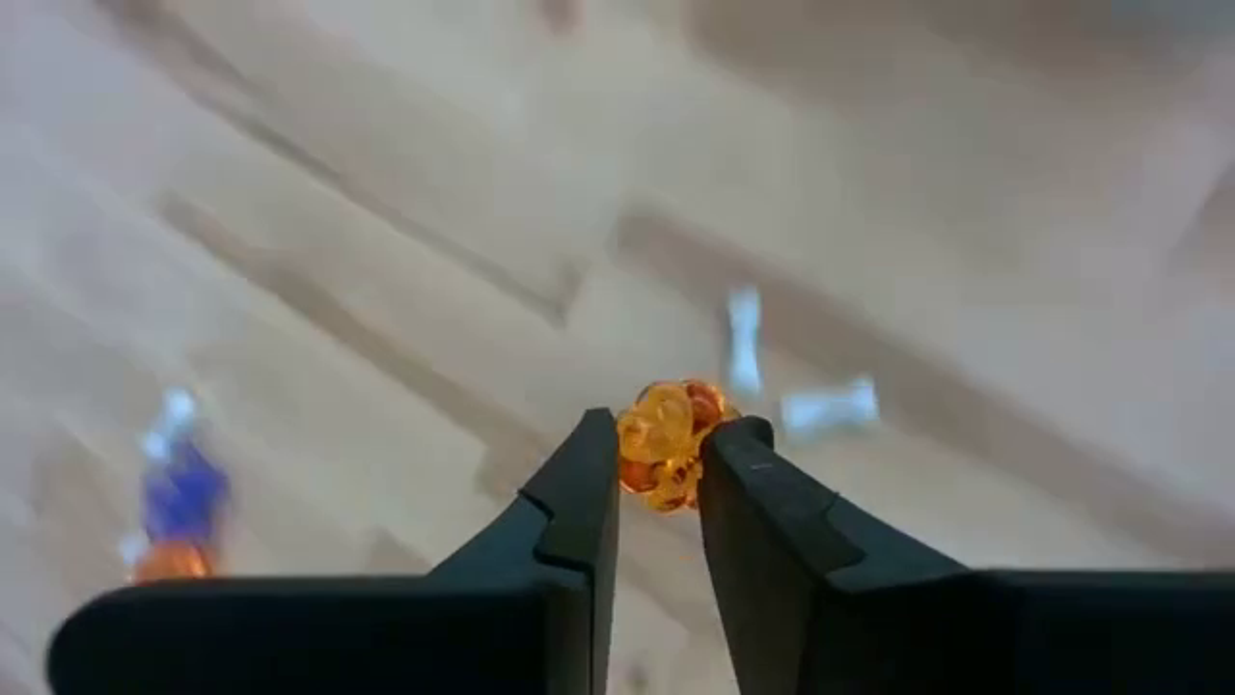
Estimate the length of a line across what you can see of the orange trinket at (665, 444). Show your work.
True span ≈ 2.1 cm
Edge pixels: (643, 495), (694, 380)
Span in the image = √((694 − 643)² + (495 − 380)²) = 126 px
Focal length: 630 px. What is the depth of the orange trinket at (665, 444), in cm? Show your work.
Depth = focal length × true span / span in the image = 630 × 2.1 / 126 = 10.5 cm
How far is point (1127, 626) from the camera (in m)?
0.04
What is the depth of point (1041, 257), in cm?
15.9
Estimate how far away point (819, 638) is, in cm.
6.1
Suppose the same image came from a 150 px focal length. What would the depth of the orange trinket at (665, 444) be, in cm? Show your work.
Depth = focal length × true span / span in the image = 150 × 2.1 / 126 = 2.5 cm
